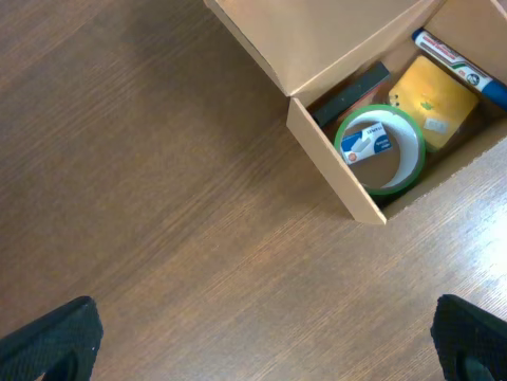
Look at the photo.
Hauling the blue cap near x=494, y=91 over to the green tape roll near x=400, y=126, which side of the blue cap near x=494, y=91 is the trailing side, left or right?
Options: left | right
Answer: right
Does moving the green tape roll near x=400, y=126 to the image centre require increasing its x-coordinate?
Options: no | yes
Answer: no
